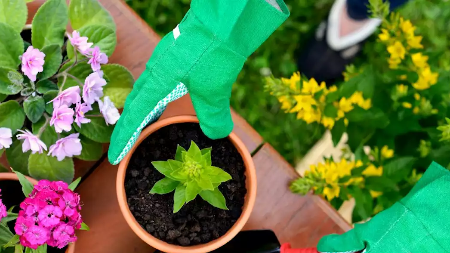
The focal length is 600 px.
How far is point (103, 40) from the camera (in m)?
0.664
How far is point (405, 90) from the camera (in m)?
0.763
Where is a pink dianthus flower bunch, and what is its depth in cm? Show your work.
Pixel: (49, 216)
Edges: (26, 246), (69, 189)
Apparent size = √((69 − 26)² + (246 − 189)²) = 71 px
Actual size ≈ 6.5 cm
Distance from the camera = focal length × actual size / apparent size = 600 × 6.5 / 71 = 54.9 cm
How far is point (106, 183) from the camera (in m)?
0.710
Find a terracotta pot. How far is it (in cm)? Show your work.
Pixel: (195, 247)
Edges: (116, 188), (254, 201)
Apparent size = √((254 − 116)² + (201 − 188)²) = 139 px
Actual size ≈ 14.3 cm
Distance from the camera = focal length × actual size / apparent size = 600 × 14.3 / 139 = 61.7 cm
